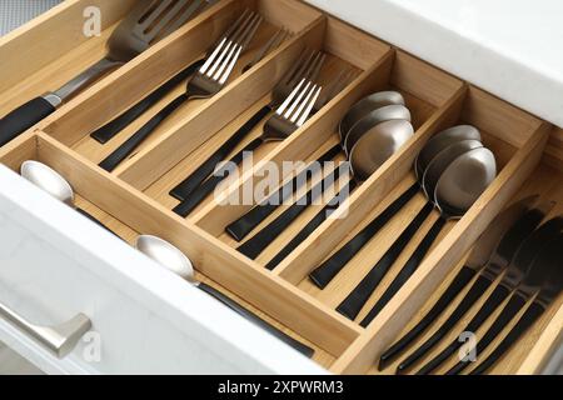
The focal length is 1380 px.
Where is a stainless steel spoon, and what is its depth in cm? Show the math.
Location: (449, 208)
Endpoints: (367, 325), (487, 149)
Size in pixels = √((487 − 367)² + (325 − 149)²) = 213 px
True size ≈ 18.0 cm
Distance from the camera = focal length × true size ÷ size in pixels = 1380 × 18.0 ÷ 213 = 116.6 cm
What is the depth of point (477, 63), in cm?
107.8
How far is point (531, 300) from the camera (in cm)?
110.0
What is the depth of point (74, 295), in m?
1.034
